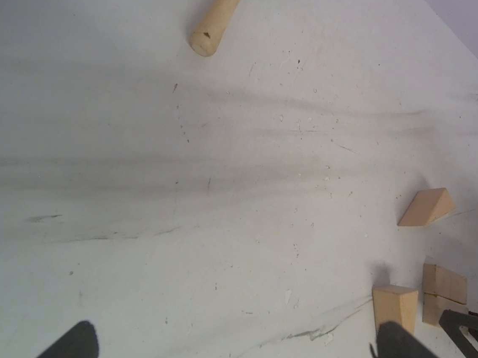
Left of the end effector or right of it, where's the pale wood rectangular block at (444, 283)?

right

Ignoring left-right and up-down, how far ahead of the fingers along the approach axis is the pale wood rectangular block at (444, 283)? In cm, please. Digits only.

16.2

